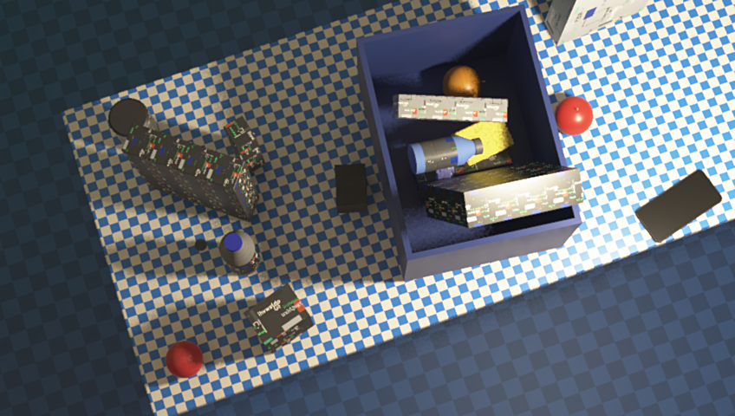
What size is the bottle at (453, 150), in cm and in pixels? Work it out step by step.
Real span ≈ 13.0 cm
Edges: (409, 159), (481, 145)
Apparent span = √((481 − 409)² + (159 − 145)²) = 73 px
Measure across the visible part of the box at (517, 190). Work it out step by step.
Real span ≈ 26.4 cm
Edges: (426, 209), (580, 178)
Apparent span = √((580 − 426)² + (209 − 178)²) = 157 px
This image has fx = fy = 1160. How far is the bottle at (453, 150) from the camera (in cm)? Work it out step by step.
Distance from the camera = focal length × real span ÷ apparent span = 1160 × 13.0 ÷ 73 = 206.6 cm
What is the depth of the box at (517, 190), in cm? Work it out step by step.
Distance from the camera = focal length × real span ÷ apparent span = 1160 × 26.4 ÷ 157 = 195.1 cm
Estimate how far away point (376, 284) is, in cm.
213.7
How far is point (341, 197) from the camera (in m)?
2.106
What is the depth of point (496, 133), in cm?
208.6
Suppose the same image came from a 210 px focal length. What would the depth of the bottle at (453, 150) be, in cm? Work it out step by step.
Distance from the camera = focal length × real span ÷ apparent span = 210 × 13.0 ÷ 73 = 37.4 cm
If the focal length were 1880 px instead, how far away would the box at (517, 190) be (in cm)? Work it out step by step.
Distance from the camera = focal length × real span ÷ apparent span = 1880 × 26.4 ÷ 157 = 316.1 cm
